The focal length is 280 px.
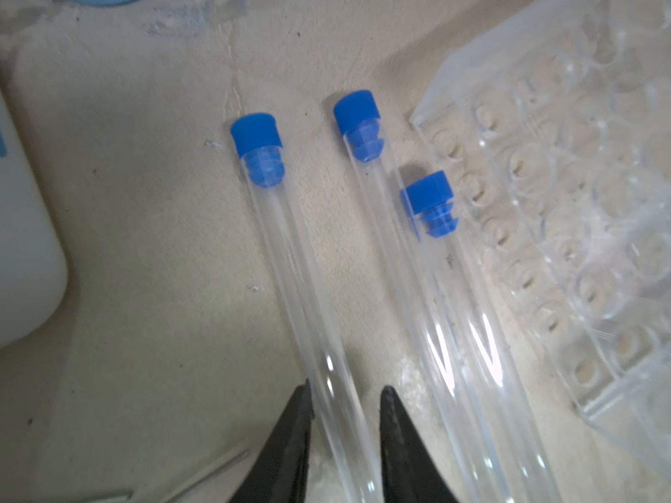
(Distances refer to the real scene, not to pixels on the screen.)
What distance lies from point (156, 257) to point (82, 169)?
0.134 ft

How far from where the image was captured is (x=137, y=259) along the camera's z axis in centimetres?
10.8

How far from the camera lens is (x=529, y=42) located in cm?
11.0

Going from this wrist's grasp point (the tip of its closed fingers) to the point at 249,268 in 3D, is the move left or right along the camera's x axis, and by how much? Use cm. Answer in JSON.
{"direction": "left", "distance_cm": 3.5}

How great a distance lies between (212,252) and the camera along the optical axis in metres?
0.108

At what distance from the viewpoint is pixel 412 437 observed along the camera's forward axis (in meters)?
0.072

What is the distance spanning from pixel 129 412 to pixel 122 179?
0.080 metres

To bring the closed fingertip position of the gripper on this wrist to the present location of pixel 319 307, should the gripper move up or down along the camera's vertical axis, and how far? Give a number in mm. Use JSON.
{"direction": "up", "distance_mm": 28}

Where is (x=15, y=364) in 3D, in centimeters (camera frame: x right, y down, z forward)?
(-11.5, 3.8, 10.7)

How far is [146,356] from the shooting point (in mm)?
108

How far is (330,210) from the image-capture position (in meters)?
0.109

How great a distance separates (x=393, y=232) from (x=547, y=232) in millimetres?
63

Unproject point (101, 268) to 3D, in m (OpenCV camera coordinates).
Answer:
(-0.086, 0.006, 0.107)

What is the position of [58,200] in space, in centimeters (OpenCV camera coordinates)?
(-10.1, -1.8, 10.7)

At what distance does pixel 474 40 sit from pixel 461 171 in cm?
5.1

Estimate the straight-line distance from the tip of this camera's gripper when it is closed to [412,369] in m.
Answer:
0.031

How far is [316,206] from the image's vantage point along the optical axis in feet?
0.358

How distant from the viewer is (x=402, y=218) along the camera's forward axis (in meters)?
0.110

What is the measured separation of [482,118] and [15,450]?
0.683 feet

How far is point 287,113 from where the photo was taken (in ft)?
0.357

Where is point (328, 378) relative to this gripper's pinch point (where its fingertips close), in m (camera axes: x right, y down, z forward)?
(-0.005, -0.003, 0.013)

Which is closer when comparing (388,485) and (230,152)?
(388,485)

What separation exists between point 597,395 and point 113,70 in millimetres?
223

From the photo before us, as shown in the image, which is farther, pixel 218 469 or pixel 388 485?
pixel 218 469
